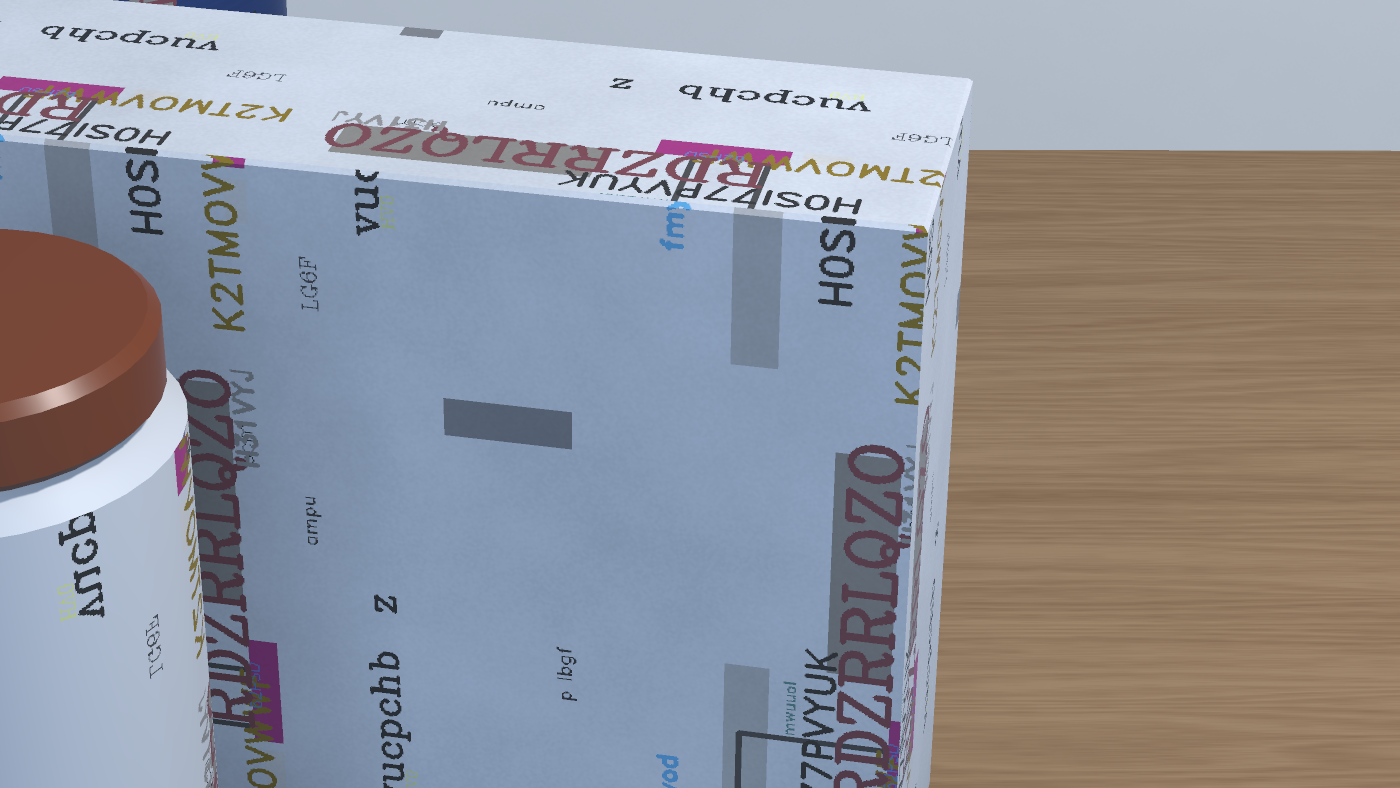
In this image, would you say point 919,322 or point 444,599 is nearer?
point 919,322

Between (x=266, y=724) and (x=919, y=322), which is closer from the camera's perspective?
(x=919, y=322)

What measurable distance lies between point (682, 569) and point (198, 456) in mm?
88

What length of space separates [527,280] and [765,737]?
96 millimetres

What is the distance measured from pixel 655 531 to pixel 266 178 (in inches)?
3.52

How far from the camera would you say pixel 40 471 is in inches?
17.98

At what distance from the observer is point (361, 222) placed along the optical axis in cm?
50.7

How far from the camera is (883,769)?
541 millimetres

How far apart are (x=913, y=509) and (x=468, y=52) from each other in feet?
0.379

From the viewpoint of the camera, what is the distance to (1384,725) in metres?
0.636

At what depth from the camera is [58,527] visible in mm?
459

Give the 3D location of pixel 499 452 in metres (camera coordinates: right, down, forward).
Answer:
(-0.034, 0.010, 0.524)

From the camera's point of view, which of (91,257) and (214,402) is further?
(214,402)

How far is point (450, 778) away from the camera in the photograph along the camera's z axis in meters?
0.561

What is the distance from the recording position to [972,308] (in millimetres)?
793

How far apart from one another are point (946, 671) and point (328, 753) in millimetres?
149

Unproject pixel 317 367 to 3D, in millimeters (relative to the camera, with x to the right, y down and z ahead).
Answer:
(-65, -5, 523)

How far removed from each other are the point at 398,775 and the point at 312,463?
67 millimetres

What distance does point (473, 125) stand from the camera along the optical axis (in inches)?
20.41

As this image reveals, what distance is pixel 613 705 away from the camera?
545 mm

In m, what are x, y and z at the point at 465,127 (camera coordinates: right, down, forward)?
(-0.040, -0.045, 0.518)
